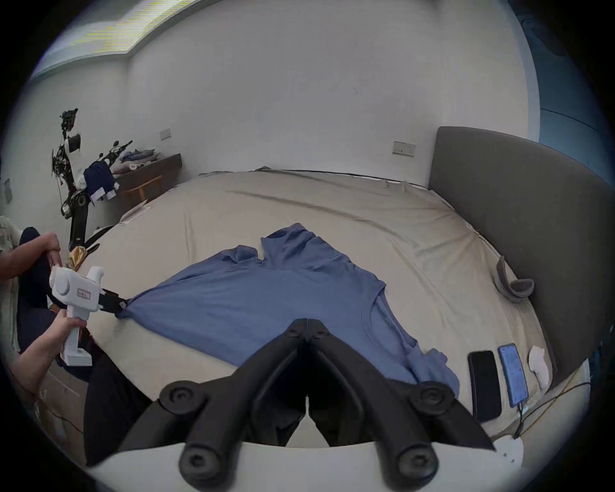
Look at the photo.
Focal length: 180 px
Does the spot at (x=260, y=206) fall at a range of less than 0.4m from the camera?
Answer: No.
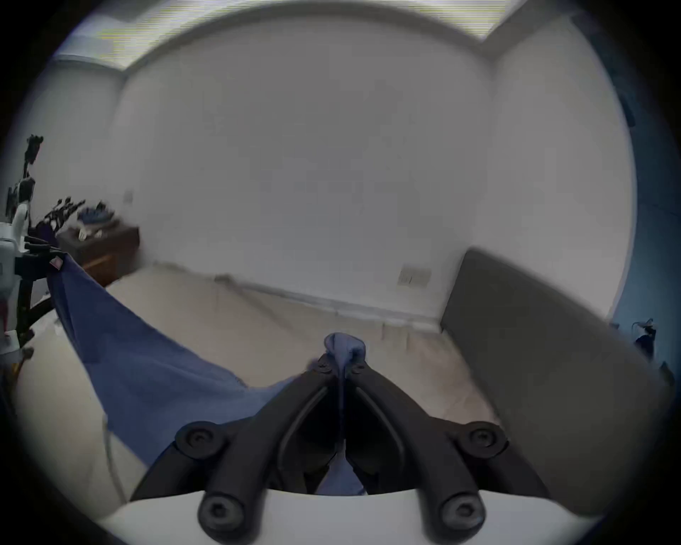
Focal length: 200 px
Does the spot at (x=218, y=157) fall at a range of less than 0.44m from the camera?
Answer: No.
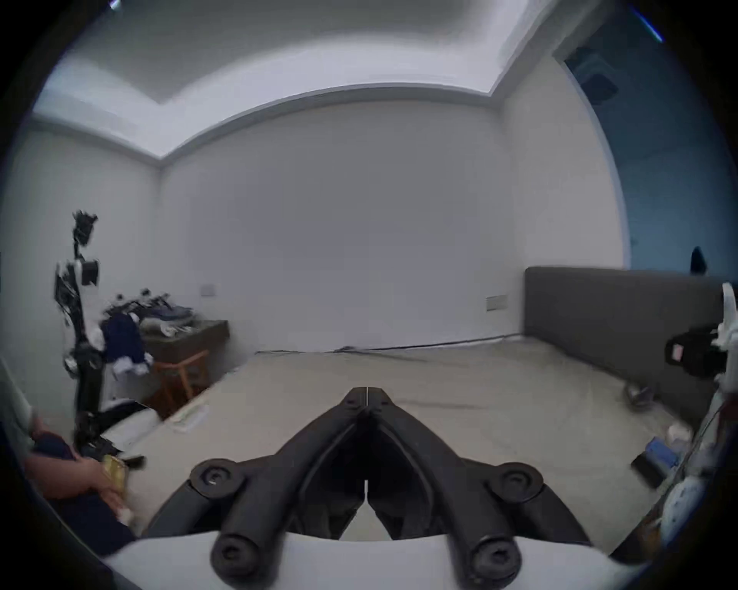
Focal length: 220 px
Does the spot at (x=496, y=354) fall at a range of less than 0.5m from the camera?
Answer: No.
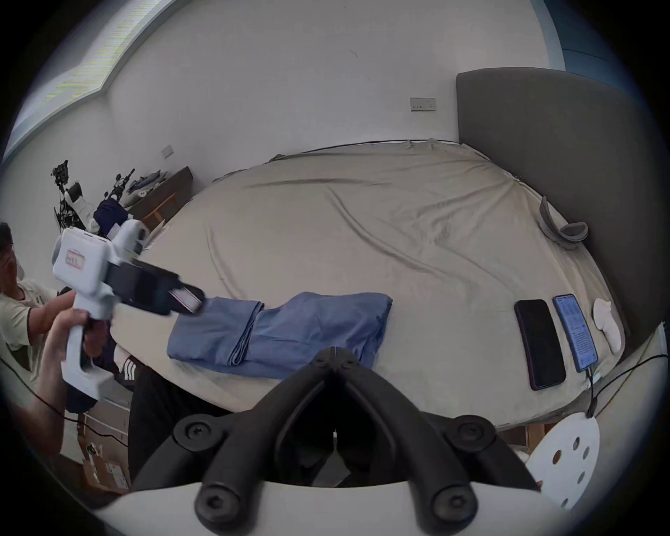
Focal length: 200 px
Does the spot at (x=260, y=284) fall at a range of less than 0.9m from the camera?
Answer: Yes.
